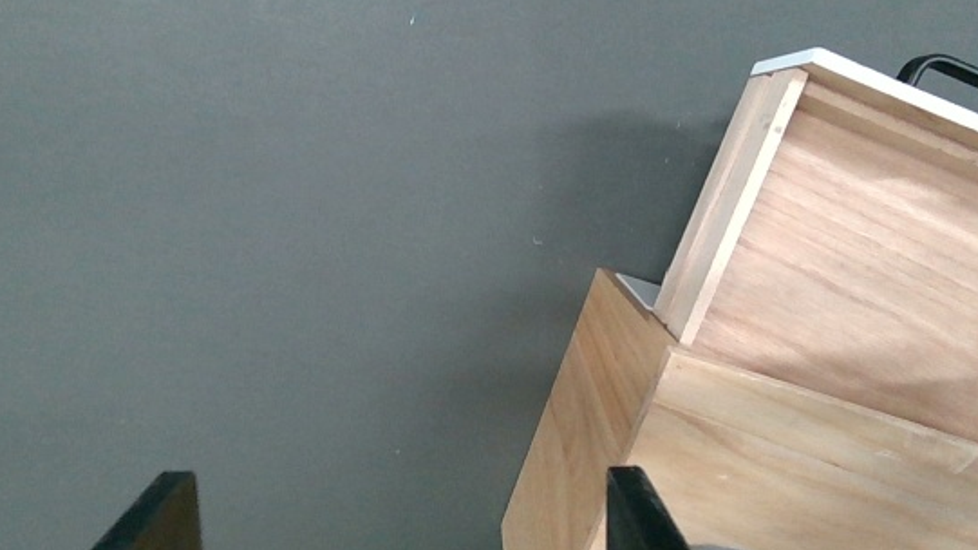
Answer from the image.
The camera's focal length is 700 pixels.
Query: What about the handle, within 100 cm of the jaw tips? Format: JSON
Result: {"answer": true}
